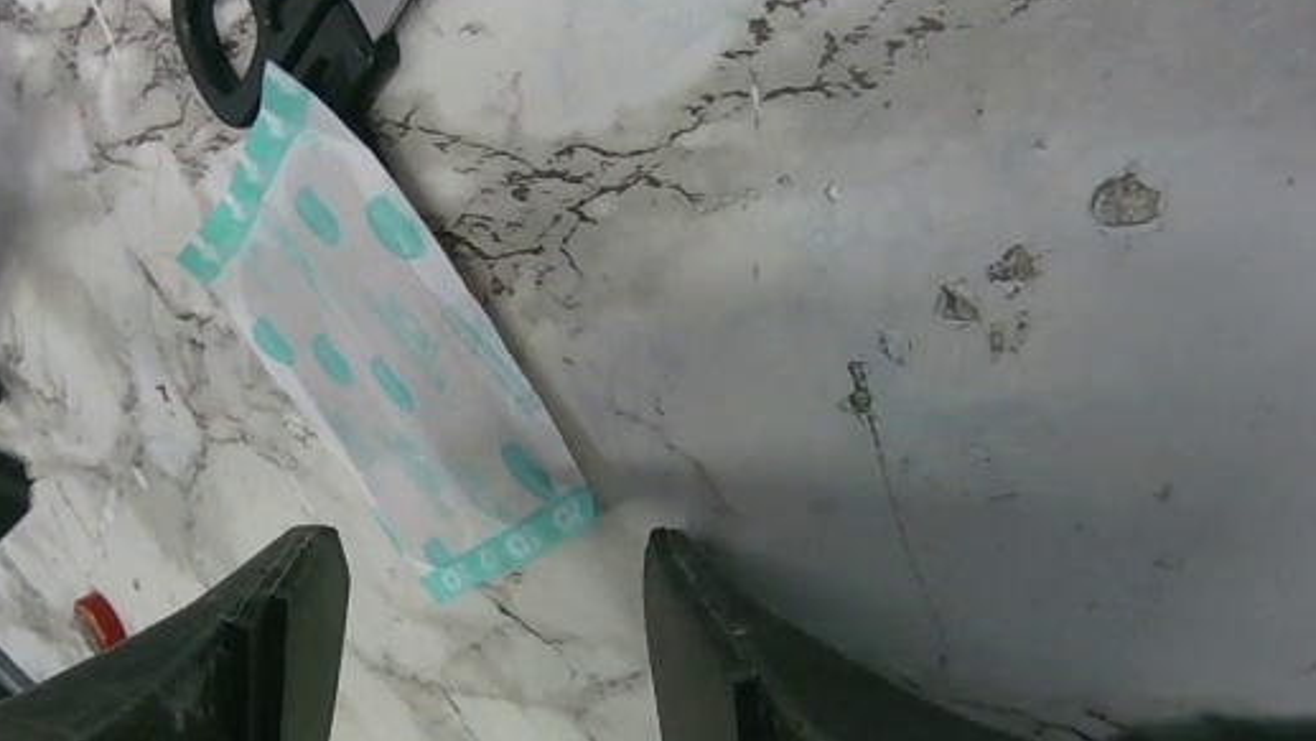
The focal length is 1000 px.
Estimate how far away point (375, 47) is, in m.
0.15
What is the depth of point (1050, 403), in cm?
10.3
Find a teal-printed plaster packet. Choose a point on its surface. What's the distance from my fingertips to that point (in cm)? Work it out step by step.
Where the fingertips would meet: pixel (490, 553), depth ≈ 14.9 cm
Teal-printed plaster packet: pixel (314, 250), depth ≈ 18.0 cm
Ahead = object depth − fingertip depth = 18.0 − 14.9 = 3.1 cm
Right of the fingertips ≈ -3.3 cm
Down from the fingertips ≈ -5.0 cm
Straight-line distance = √(ahead² + right² + down²) = √(3.1² + (-3.3)² + (-5.0)²) = 6.7 cm
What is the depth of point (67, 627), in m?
0.42
